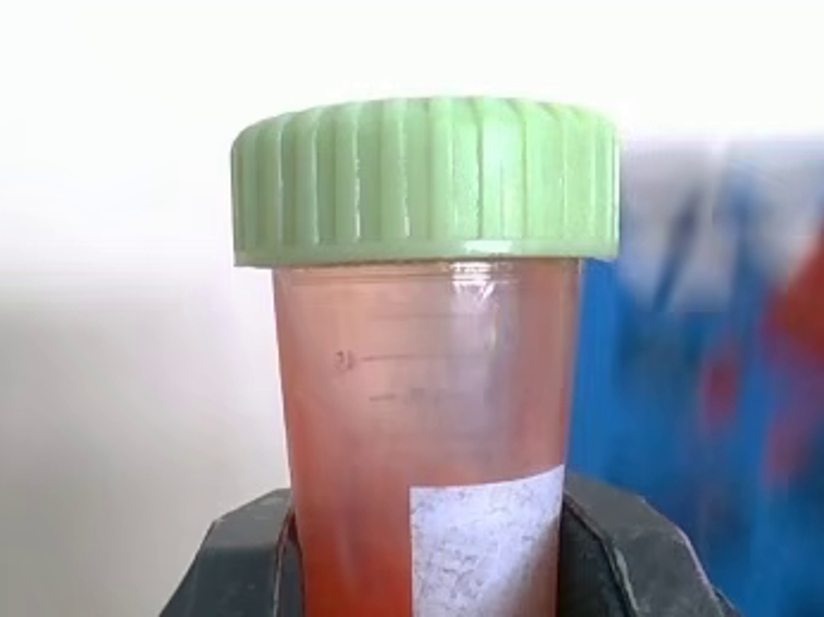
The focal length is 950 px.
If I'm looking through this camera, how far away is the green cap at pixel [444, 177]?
6.9 cm.

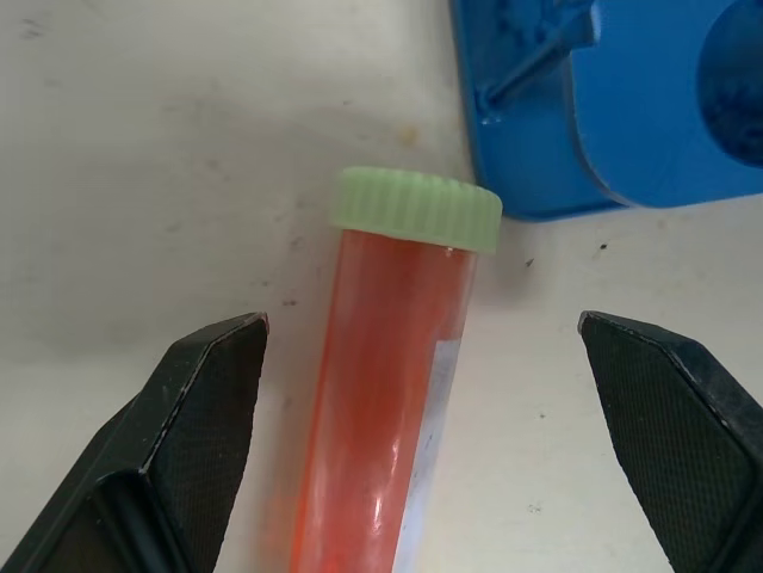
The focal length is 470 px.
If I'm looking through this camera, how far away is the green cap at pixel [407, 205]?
9.1 cm.

